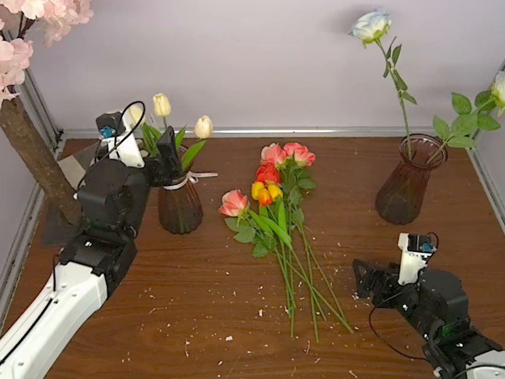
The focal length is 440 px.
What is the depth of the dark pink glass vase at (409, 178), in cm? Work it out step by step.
Real size ~ 22.6 cm
Edge pixels: (387, 222), (431, 135)
Size in the image = sqrt((431 - 387)**2 + (222 - 135)**2) = 97 px
Distance = focal length * real size / size in the image = 440 * 22.6 / 97 = 102.5 cm
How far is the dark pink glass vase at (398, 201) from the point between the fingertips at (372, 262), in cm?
20.3
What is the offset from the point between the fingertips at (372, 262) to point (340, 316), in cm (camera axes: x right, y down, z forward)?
-6.2, 11.1, 1.2
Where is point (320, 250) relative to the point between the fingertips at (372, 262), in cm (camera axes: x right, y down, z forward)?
-8.0, -0.2, 12.5
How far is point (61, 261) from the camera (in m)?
0.564
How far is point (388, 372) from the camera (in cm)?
83.4
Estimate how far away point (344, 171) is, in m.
1.161
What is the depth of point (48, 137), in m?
1.243
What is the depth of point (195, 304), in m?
0.923
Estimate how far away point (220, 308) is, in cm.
91.7
